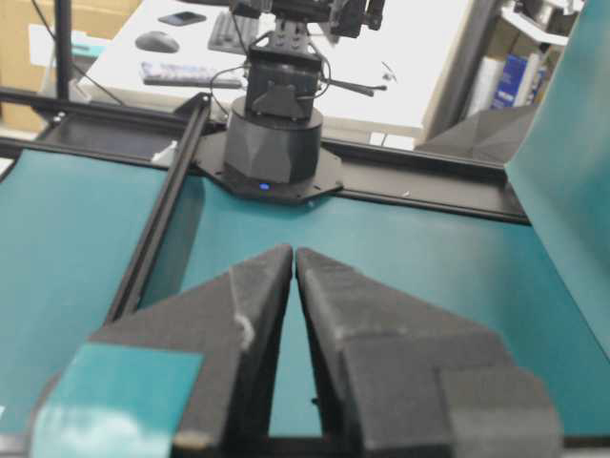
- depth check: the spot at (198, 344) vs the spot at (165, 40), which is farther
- the spot at (165, 40)
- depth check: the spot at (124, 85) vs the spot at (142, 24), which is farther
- the spot at (142, 24)
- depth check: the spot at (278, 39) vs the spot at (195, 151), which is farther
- the spot at (195, 151)
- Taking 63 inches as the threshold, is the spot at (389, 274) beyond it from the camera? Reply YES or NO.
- NO
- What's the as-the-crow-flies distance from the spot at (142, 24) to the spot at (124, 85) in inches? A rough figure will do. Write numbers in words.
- sixteen inches
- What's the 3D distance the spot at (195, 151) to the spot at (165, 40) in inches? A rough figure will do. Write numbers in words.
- twenty-two inches
